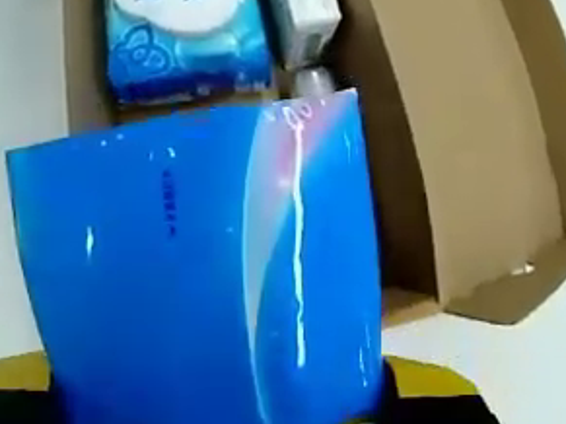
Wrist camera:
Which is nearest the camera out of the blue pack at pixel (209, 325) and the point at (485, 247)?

the blue pack at pixel (209, 325)

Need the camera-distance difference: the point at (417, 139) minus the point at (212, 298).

10.0 cm more distance.

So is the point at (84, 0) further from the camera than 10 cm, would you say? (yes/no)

Yes.

